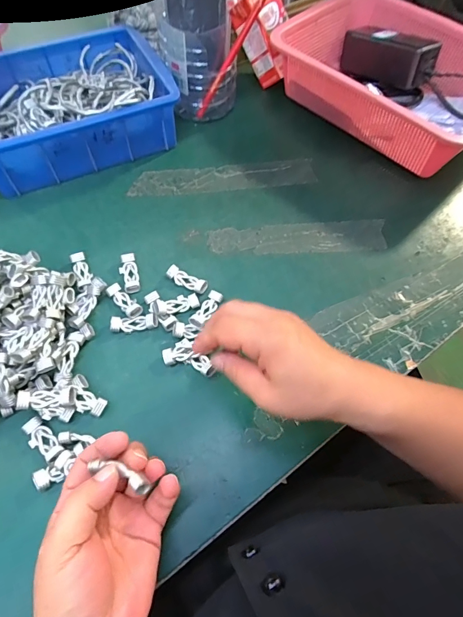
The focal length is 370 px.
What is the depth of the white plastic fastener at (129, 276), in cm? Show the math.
Endpoints: (124, 254), (134, 293)
Physical size ≈ 4.2 cm
Apparent size = √((134 − 124)² + (293 − 254)²) = 40 px
Depth = focal length × physical size / apparent size = 370 × 4.2 / 40 = 38.9 cm
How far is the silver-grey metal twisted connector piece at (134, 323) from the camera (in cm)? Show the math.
Endpoints: (109, 326), (158, 322)
Physical size ≈ 4.7 cm
Apparent size = √((158 − 109)² + (326 − 322)²) = 49 px
Depth = focal length × physical size / apparent size = 370 × 4.7 / 49 = 35.5 cm
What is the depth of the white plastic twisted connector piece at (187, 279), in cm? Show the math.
Endpoints: (167, 270), (205, 290)
Physical size ≈ 4.5 cm
Apparent size = √((205 − 167)² + (290 − 270)²) = 43 px
Depth = focal length × physical size / apparent size = 370 × 4.5 / 43 = 38.7 cm
